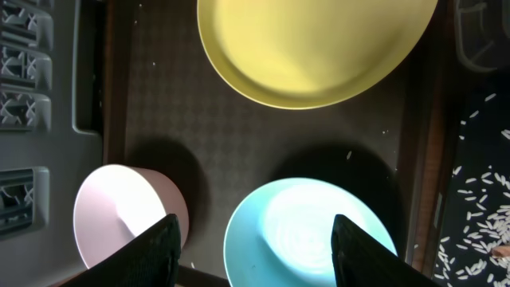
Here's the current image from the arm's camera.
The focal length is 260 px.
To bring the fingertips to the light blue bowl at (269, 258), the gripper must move 0.6 inches to the right, 4.5 inches down and 3.6 inches forward.
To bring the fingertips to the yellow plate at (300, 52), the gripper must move 1.5 inches to the right, 2.0 inches up and 6.1 inches forward.
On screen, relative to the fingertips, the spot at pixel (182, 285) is lower.
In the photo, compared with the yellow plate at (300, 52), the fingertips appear lower.
